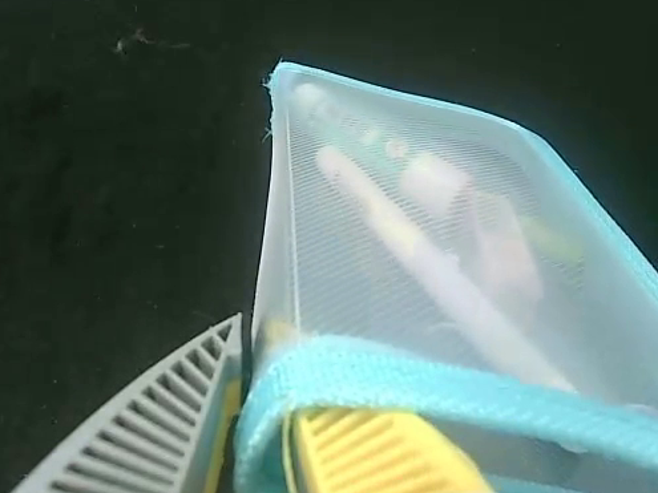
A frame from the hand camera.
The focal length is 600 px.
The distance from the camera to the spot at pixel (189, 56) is 310 millimetres.
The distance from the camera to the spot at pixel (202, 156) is 286 millimetres.
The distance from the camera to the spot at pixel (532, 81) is 319 millimetres.
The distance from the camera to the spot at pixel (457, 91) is 313 millimetres.
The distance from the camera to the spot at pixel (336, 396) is 102 millimetres.
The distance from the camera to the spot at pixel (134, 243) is 264 millimetres.
